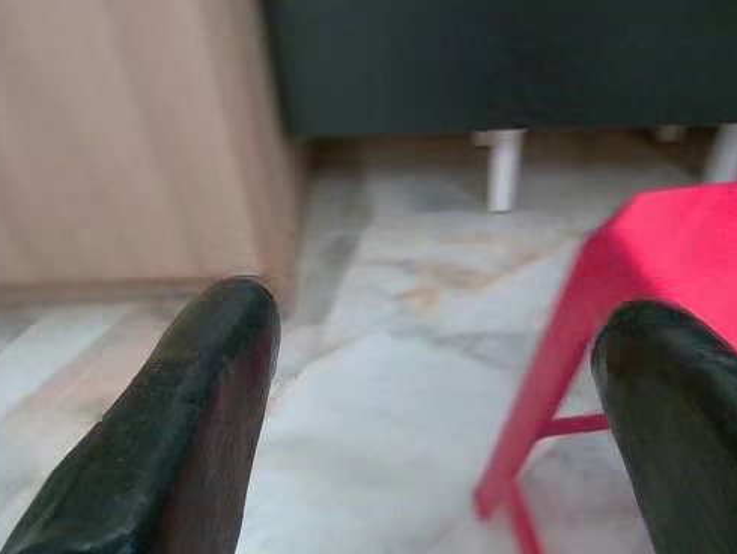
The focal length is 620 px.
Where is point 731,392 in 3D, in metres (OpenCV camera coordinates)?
(0.043, 0.014, 0.069)

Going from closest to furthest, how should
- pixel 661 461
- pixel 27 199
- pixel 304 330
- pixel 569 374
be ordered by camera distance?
pixel 661 461 → pixel 569 374 → pixel 27 199 → pixel 304 330

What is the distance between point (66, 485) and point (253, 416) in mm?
35

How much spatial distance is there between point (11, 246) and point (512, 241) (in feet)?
2.55

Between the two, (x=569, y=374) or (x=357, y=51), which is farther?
(x=357, y=51)

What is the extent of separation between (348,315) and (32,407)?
1.518 ft

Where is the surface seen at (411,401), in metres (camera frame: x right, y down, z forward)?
(0.059, 0.170, 0.825)

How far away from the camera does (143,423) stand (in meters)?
0.06

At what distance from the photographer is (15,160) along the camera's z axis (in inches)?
31.02

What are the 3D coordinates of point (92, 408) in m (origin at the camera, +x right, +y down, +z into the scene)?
(-0.380, 0.182, 0.848)

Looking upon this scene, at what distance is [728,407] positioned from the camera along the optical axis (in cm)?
6.8

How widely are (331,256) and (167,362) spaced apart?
1.00 metres

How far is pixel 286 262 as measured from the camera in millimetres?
943

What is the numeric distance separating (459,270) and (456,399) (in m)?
0.27

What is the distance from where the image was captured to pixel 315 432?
2.620ft

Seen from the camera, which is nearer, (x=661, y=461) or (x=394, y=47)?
(x=661, y=461)

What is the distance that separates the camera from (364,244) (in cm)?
108.8

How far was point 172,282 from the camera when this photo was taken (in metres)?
0.92

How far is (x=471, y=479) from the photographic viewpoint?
732 millimetres

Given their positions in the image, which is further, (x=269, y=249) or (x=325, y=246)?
(x=325, y=246)

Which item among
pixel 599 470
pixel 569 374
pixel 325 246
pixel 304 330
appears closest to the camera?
pixel 569 374

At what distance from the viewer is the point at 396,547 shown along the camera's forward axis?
2.219ft

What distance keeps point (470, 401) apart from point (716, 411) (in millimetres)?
772
